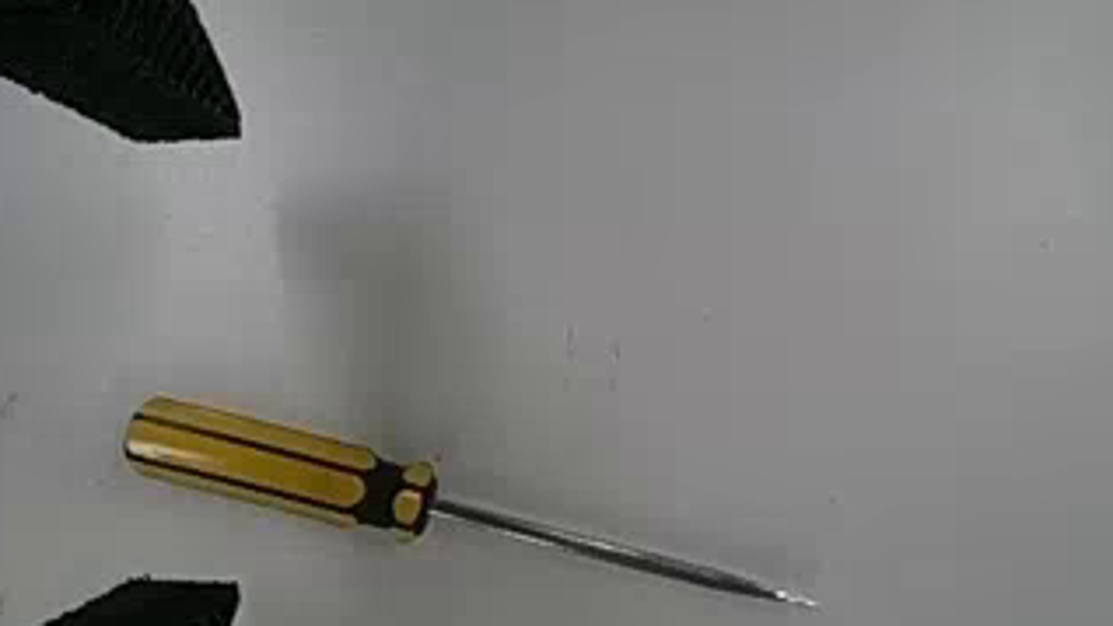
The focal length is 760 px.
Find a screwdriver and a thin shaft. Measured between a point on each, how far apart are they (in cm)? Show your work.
Screwdriver: at (208, 449), depth ~ 18.8 cm
Thin shaft: at (642, 561), depth ~ 20.3 cm
Offset in the image plane ~ 11.5 cm
Depth offset = 20.3 - 18.8 = 1.5 cm
Total distance = sqrt(offset in the image plane**2 + depth offset**2) = sqrt(11.5**2 + 1.5**2) = 11.6 cm
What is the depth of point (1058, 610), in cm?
20.1
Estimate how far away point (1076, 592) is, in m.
0.202
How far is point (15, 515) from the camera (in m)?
0.204
